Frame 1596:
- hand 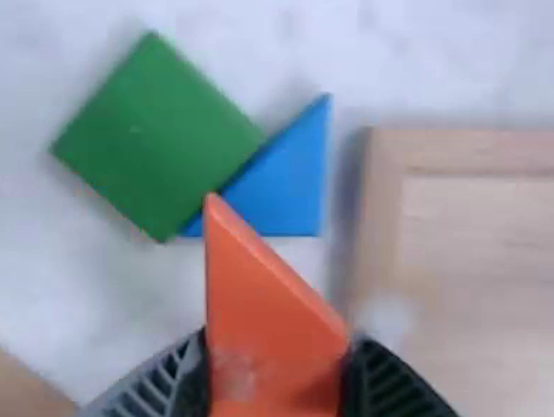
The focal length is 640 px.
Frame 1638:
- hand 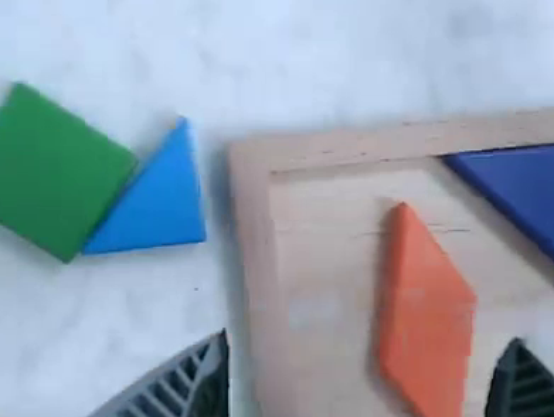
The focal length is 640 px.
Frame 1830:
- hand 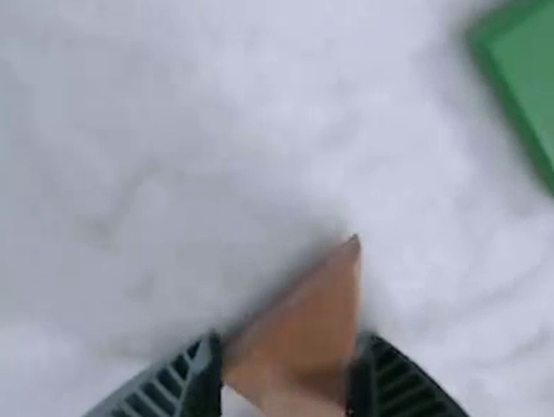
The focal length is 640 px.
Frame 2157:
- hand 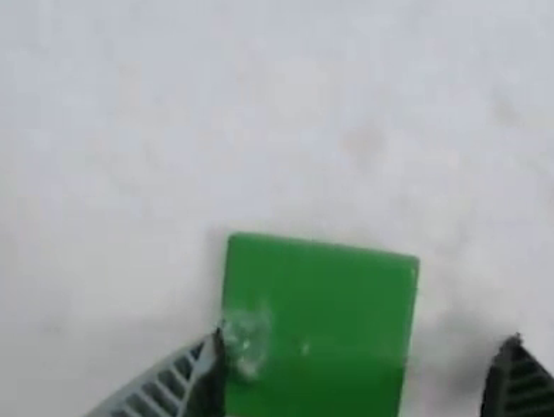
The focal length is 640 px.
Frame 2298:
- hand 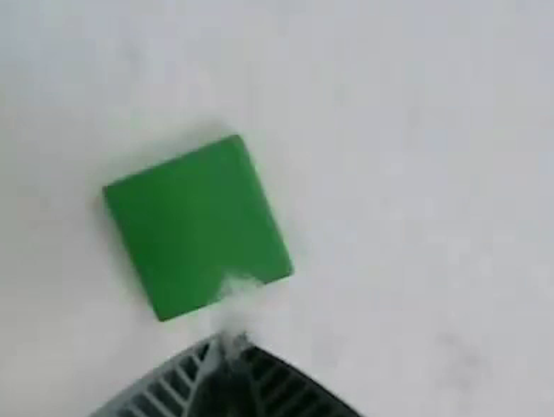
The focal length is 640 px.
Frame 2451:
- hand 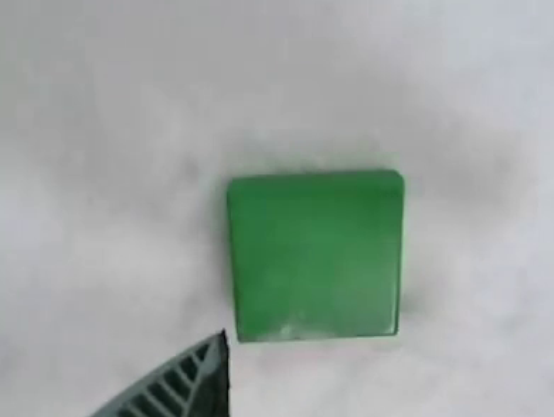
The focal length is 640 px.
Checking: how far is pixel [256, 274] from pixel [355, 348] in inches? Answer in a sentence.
As the crow flies, pixel [256, 274] to pixel [355, 348] is 1.4 inches.

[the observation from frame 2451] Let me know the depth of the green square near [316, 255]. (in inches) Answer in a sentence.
The distance between the lens and the green square near [316, 255] is 5.1 inches.

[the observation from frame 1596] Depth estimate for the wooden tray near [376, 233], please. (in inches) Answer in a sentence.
From where the picture was taken, the wooden tray near [376, 233] is about 6.4 inches away.

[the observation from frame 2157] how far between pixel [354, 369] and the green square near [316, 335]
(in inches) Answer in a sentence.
In the real scene, pixel [354, 369] and the green square near [316, 335] are separated by 0.4 inches, point to point.

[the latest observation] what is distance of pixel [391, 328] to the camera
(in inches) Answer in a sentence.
The distance from the camera to pixel [391, 328] comes out to 5.4 inches.

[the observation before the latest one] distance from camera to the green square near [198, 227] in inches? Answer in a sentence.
The camera depth at the green square near [198, 227] is 6.2 inches.

